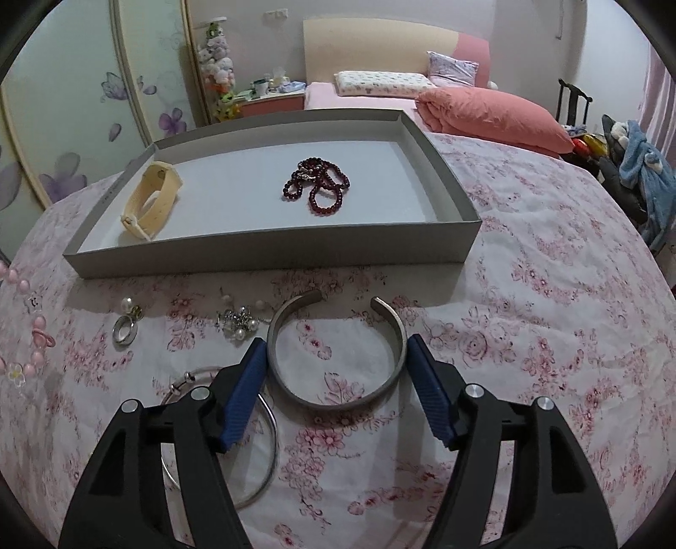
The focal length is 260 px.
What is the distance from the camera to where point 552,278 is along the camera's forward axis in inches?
5.62

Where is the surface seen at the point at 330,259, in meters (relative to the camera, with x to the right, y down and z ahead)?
(-0.004, -0.008, 0.146)

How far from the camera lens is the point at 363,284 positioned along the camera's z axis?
0.15 m

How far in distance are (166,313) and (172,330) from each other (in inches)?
0.55

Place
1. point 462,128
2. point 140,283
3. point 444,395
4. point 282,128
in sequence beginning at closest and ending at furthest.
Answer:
point 444,395 → point 140,283 → point 282,128 → point 462,128

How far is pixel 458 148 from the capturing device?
261 millimetres

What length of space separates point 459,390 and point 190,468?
84 mm

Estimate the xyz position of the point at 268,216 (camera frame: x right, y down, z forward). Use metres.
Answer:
(-0.050, -0.042, 0.183)

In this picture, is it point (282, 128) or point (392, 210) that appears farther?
point (282, 128)

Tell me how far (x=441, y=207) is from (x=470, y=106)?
0.95 m

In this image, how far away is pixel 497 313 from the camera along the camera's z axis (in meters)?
0.13

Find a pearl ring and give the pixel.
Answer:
[125, 330]

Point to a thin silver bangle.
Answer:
(262, 455)

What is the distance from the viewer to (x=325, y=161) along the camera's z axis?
8.84 inches

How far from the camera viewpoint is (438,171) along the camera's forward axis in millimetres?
181

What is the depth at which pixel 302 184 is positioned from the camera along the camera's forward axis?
0.20 meters

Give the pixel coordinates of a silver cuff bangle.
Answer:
(338, 397)

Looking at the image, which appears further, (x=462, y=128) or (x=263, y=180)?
(x=462, y=128)

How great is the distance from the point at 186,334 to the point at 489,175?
0.30 meters

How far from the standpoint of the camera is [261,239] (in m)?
0.13
